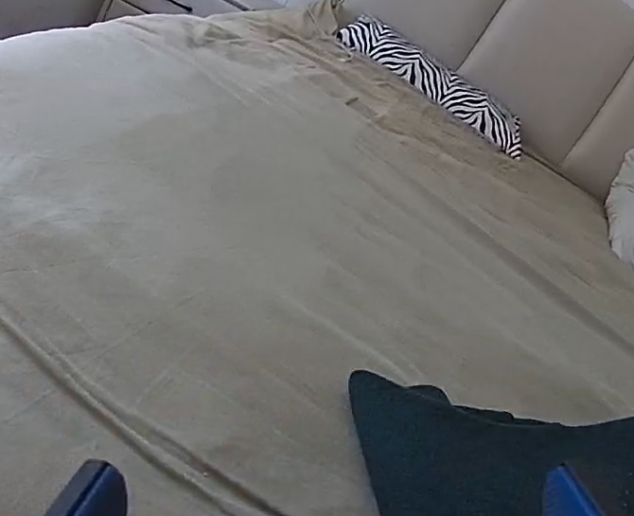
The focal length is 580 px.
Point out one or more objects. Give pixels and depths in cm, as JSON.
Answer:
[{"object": "beige bed cover", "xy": [48, 264], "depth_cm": 28.4}]

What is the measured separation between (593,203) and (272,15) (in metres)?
1.144

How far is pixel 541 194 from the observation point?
1.380 meters

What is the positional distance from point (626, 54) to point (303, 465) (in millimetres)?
1882

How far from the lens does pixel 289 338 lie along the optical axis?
1.148ft

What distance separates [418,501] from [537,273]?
1.873 ft

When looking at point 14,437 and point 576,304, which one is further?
point 576,304

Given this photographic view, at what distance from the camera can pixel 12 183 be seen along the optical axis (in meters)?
0.317

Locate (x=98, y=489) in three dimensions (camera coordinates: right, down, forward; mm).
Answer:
(-41, 42, 96)

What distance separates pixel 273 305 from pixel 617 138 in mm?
1732

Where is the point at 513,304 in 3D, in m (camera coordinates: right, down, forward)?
(0.216, 0.049, 0.612)

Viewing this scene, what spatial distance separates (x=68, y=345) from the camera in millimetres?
253

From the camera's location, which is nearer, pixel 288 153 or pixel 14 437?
pixel 14 437

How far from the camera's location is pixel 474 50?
1730 millimetres

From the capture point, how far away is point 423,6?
1721 millimetres

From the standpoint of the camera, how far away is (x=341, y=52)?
1.377 metres

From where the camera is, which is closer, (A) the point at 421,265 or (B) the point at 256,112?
(A) the point at 421,265

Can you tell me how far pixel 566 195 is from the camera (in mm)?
1544
